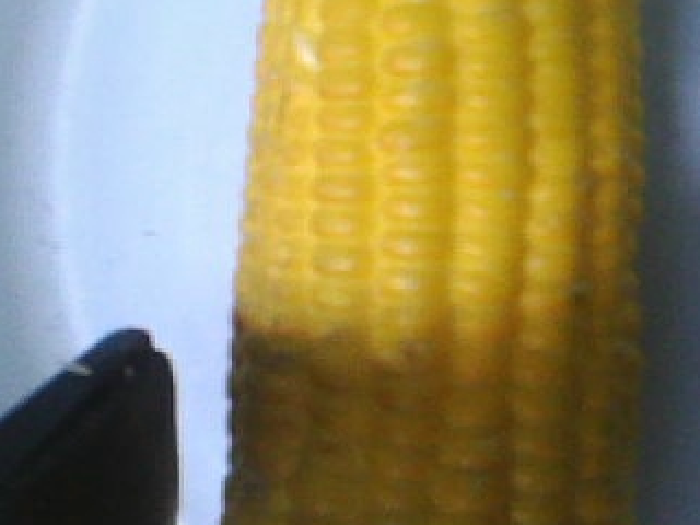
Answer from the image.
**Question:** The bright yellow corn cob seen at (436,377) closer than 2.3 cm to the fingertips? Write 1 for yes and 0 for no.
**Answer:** 1

